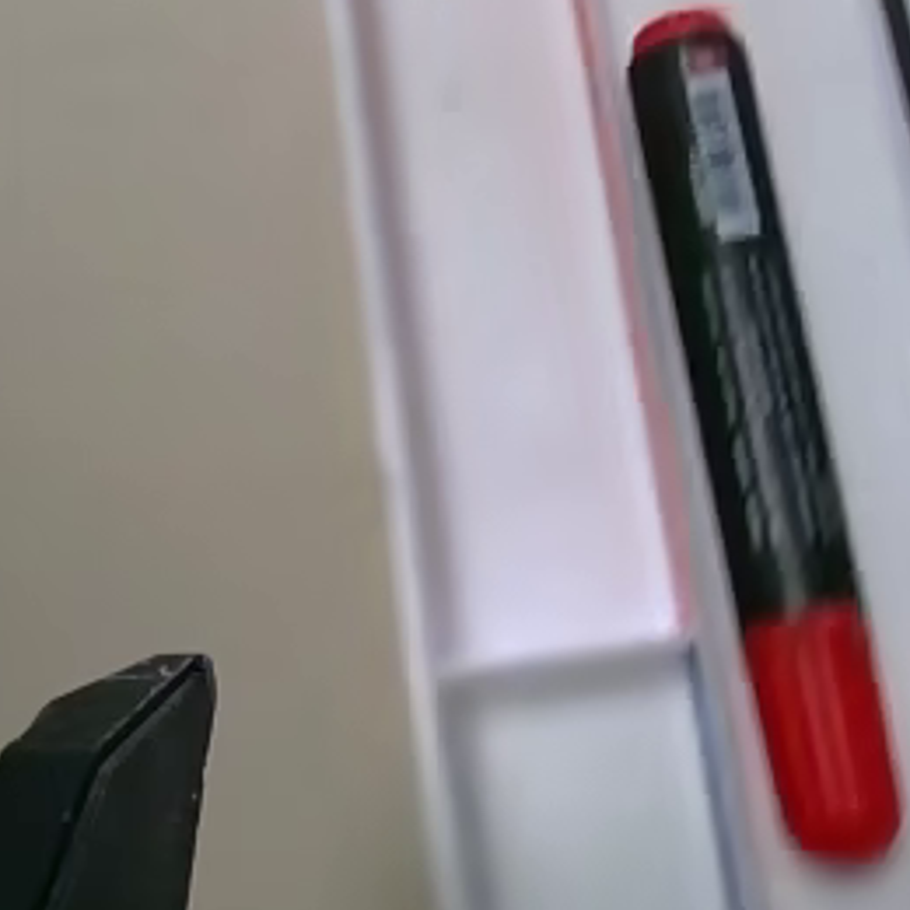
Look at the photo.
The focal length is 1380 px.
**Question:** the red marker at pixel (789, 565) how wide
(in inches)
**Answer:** 0.6 inches

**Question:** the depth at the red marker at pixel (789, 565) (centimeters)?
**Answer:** 18.1 centimeters

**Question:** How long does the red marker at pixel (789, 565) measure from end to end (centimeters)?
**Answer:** 12.1 centimeters

